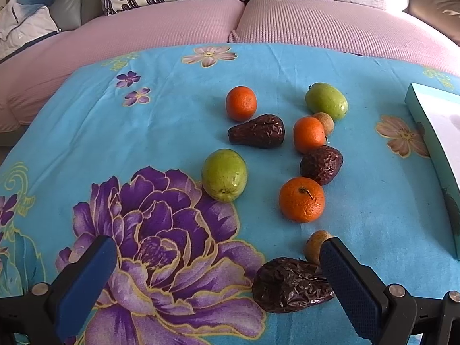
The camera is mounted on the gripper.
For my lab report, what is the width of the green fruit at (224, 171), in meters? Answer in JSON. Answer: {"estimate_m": 0.039}
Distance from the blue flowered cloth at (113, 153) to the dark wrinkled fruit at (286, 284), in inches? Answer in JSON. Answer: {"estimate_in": 8.5}
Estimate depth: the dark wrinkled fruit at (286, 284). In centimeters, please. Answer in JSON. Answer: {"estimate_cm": 12.7}
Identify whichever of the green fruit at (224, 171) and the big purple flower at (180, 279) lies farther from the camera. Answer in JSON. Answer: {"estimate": "green fruit"}
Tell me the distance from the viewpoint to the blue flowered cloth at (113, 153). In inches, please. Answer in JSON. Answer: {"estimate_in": 10.0}
